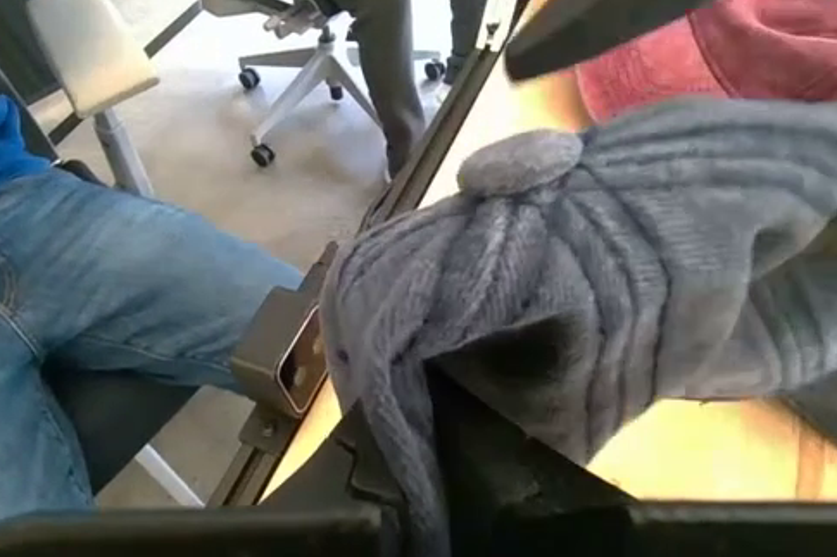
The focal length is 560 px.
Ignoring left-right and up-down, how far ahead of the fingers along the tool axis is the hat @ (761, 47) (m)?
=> 0.26 m
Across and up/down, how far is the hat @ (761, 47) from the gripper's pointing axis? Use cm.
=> 23 cm right, then 8 cm up
